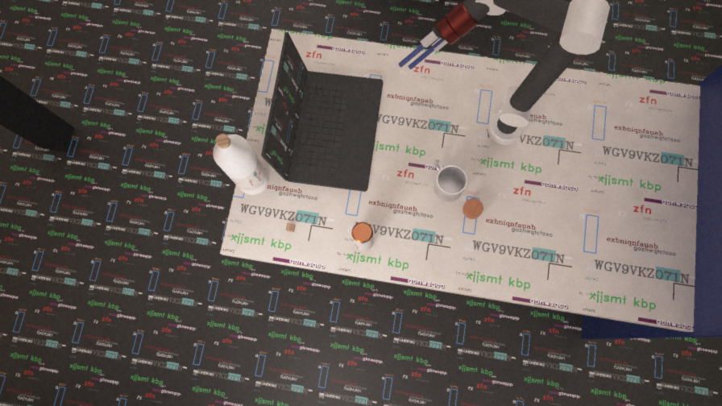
The camera is separated from the can at pixel (363, 236) by 4 feet.
The estimated depth of the surface at (708, 249) from the camera is 5 feet.
The depth of the bottle at pixel (240, 163) is 4 feet.
